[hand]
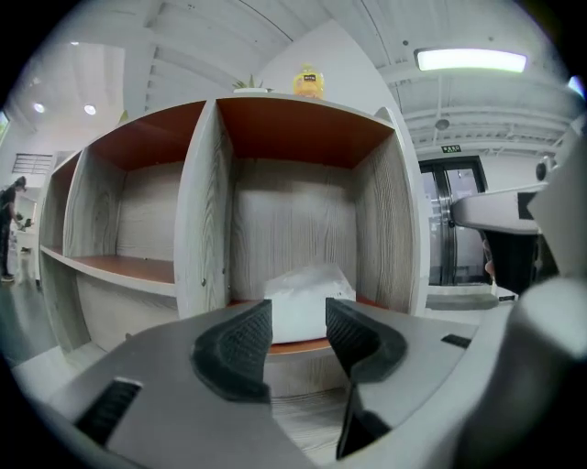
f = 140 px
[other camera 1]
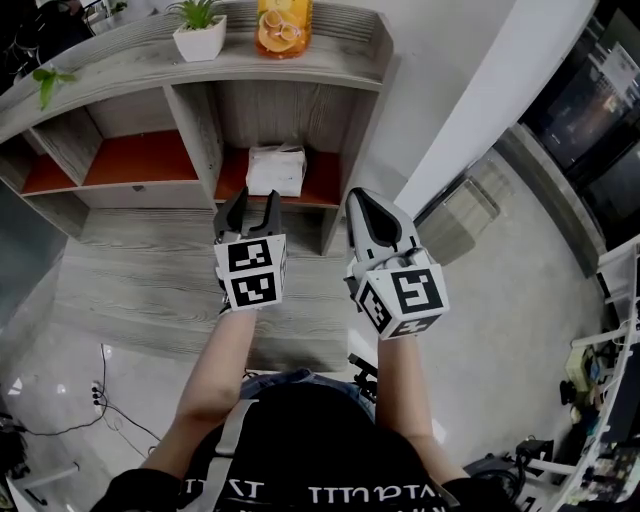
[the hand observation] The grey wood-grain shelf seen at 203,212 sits 13 cm from the camera.
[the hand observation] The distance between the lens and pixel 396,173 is 16 cm.
